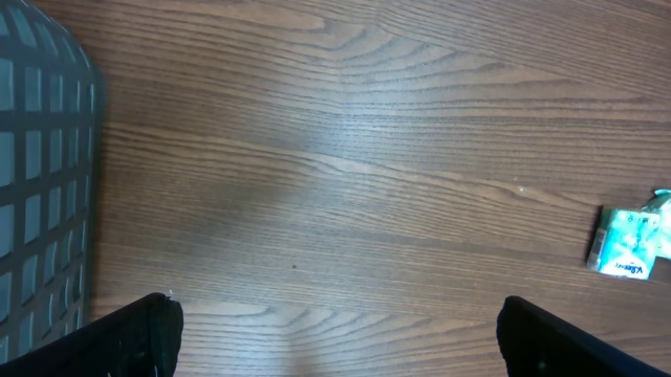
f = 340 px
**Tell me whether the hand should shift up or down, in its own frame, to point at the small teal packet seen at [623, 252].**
Move the gripper down.

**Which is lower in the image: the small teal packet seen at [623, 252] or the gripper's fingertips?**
In the image, the gripper's fingertips appear lower than the small teal packet seen at [623, 252].

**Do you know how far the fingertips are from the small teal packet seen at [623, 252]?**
Looks like 0.424 metres.

